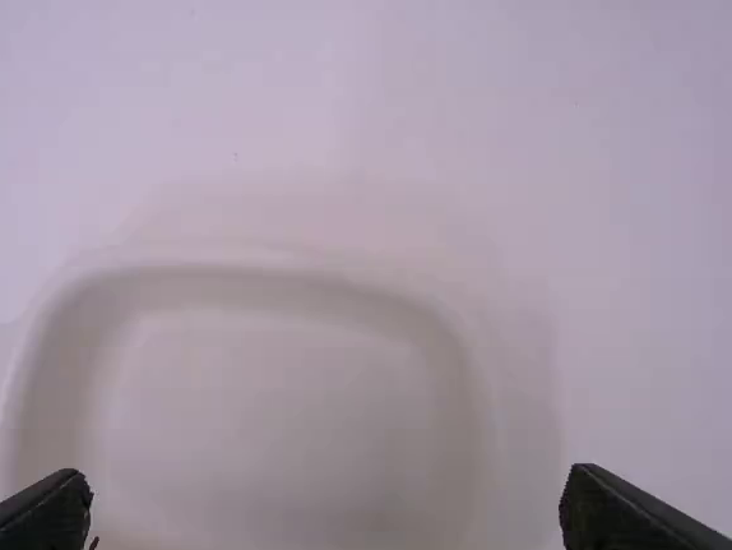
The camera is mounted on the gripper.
Along the tool axis, the white dish at (262, 408) sits beyond the tool tip by 11.4cm.
In the left-right direction, the white dish at (262, 408) is displaced from the claw by 3.0cm left.
